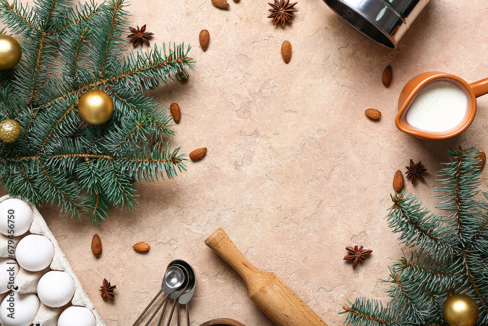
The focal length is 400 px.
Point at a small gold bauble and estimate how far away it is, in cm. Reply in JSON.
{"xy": [95, 107], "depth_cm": 42.1}
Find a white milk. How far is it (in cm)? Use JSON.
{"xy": [437, 107], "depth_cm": 45.8}
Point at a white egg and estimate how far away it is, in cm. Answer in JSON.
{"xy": [34, 252], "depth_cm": 44.8}
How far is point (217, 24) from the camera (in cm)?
49.4
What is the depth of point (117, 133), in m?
0.45
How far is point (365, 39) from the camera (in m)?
0.50
